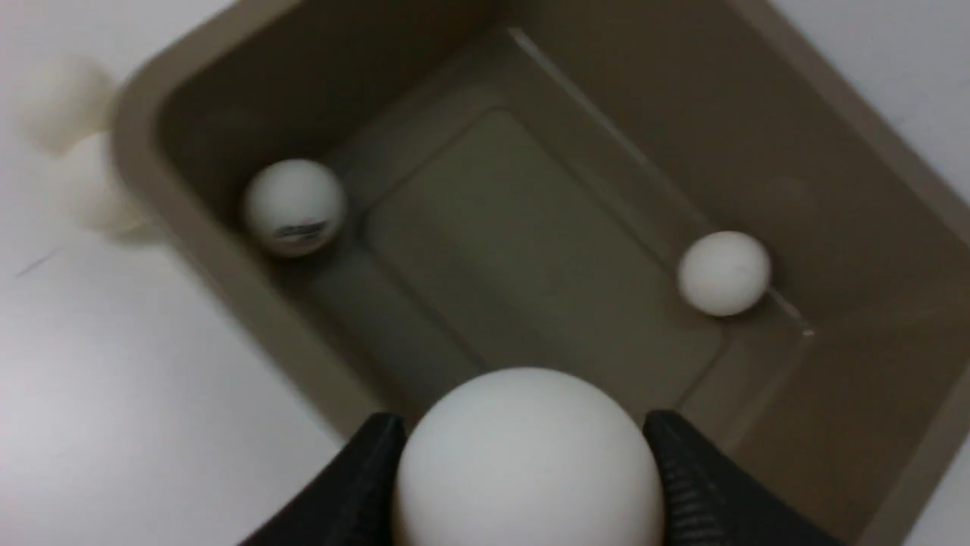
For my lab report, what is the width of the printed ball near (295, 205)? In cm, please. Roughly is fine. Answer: 4
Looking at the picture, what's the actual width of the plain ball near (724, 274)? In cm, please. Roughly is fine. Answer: 4
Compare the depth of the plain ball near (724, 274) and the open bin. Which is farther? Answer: plain ball
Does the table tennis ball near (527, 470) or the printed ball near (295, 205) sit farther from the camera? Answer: printed ball
